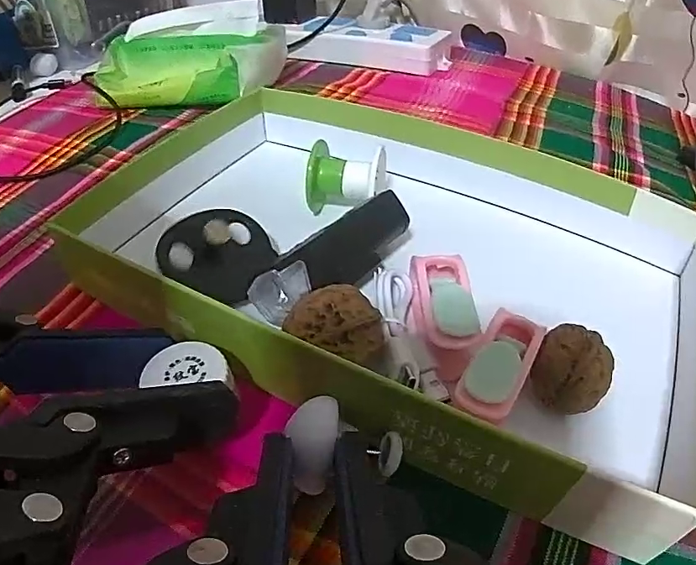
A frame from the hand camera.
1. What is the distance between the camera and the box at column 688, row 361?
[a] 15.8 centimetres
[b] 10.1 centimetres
a
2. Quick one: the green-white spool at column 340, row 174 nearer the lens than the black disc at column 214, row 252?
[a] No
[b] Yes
a
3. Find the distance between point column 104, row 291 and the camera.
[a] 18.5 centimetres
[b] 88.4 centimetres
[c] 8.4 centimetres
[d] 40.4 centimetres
a
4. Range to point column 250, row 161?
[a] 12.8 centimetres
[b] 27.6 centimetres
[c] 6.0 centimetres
b
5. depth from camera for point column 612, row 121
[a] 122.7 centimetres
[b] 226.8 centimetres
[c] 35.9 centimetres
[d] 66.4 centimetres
c
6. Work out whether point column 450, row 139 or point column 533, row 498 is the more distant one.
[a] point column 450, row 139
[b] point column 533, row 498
a
